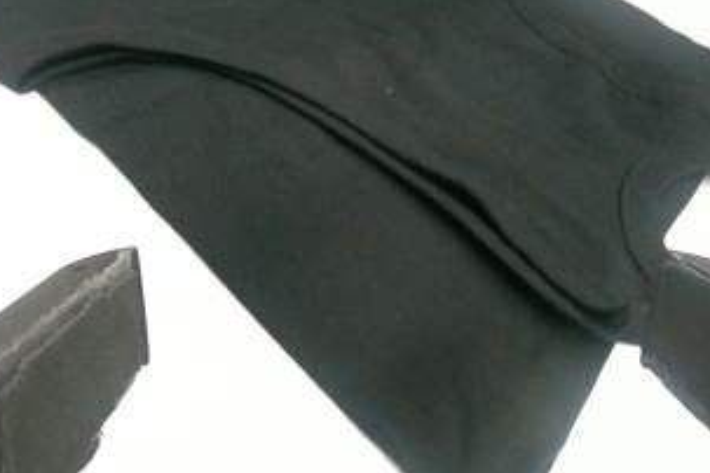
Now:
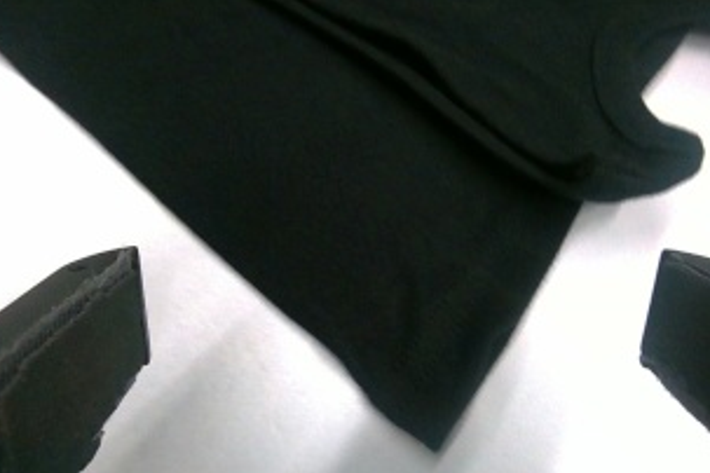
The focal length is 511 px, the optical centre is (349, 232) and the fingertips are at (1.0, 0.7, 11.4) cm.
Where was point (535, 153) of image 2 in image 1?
[574, 295]
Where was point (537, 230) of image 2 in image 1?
[577, 365]
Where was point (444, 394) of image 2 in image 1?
out of view
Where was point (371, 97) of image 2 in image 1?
[431, 231]
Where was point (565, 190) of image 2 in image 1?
[602, 333]
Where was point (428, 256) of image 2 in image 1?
[482, 383]
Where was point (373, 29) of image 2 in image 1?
[435, 172]
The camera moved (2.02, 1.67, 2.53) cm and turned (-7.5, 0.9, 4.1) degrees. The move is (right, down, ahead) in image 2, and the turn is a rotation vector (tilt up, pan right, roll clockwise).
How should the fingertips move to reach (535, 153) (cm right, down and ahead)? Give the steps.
Same point in image 1: (574, 295)
Lens distortion: small
Without the rotation = (574, 295) rotated by (7.5, -0.9, -4.1) degrees = (565, 212)
Shift in y = 212 − 153 = 59 px
Pixels from centre = 212 − 232 = -20 px
Depth = (focal length × move down − pixels from centre × move ahead) ÷ shift = (511 × 1.67 − (-20) × 2.53) ÷ 59 = (853.37 − (-50.6)) ÷ 59 = 903.97 ÷ 59 = 15.3 cm
Right of the camera = (x − centre x) × depth ÷ focal length = (535 − 349) × 15.3 ÷ 511 = 5.6 cm
Down from the camera = (y − centre y) × depth ÷ focal length = (153 − 232) × 15.3 ÷ 511 = -2.4 cm
Offset = (right, down, depth) − fingertips = (5.6, -2.4, 15.3) − (1.0, 0.7, 11.4) = (4.6, -3.1, 3.9) cm
Would the fingertips close on that exact spot? no
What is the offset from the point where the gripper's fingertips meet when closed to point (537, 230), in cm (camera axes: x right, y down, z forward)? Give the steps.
Same point in image 1: (577, 365)
Lens distortion: small
Without the rotation = (577, 365) rotated by (7.5, -0.9, -4.1) degrees = (569, 279)
Shift in y = 279 − 230 = 49 px
Pixels from centre = 279 − 232 = 47 px
Depth = (focal length × move down − pixels from centre × move ahead) ÷ shift = (511 × 1.67 − 47 × 2.53) ÷ 49 = (853.37 − 118.91) ÷ 49 = 734.46 ÷ 49 = 15.0 cm
Right of the camera = (x − centre x) × depth ÷ focal length = (537 − 349) × 15.0 ÷ 511 = 5.5 cm
Down from the camera = (y − centre y) × depth ÷ focal length = (230 − 232) × 15.0 ÷ 511 = -0.1 cm
Offset = (right, down, depth) − fingertips = (5.5, -0.1, 15.0) − (1.0, 0.7, 11.4) = (4.5, -0.8, 3.6) cm
Would the fingertips close on that exact spot? no
